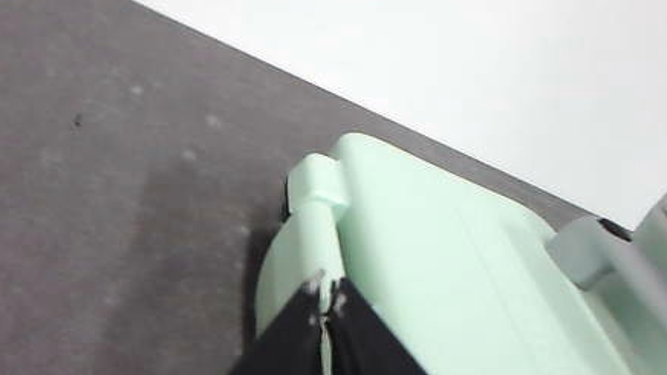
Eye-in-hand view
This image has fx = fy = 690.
<question>Which way, left or right, would I slide the gripper in a photo edit to move it away from the chrome handle at (588, 248)?</question>
<answer>Left.</answer>
<question>Without any mirroring error, which side of the gripper does the chrome handle at (588, 248) show up on in the camera image, right or left?</question>
<answer>Right.</answer>
